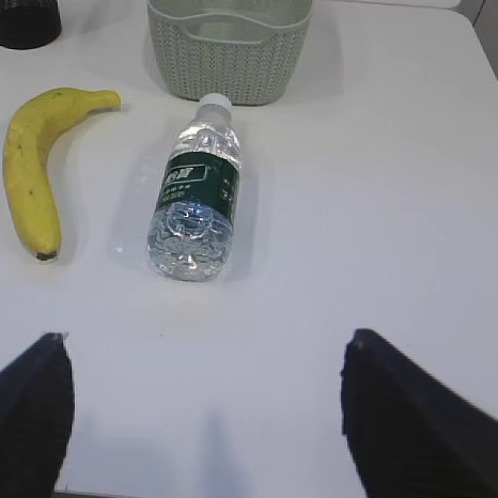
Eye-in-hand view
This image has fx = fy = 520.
- Tell me whether the jaws would still fall short of the white cap once pushed 11 in along their axis. True or false?
- True
- How far ahead along the tool axis is the banana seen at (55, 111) from the TCP? Use inches.
- ~14.6 in
- Would the bottle seen at (190, 230) remain out ahead of the end effector after it moves 20 in forward? True or false?
- False
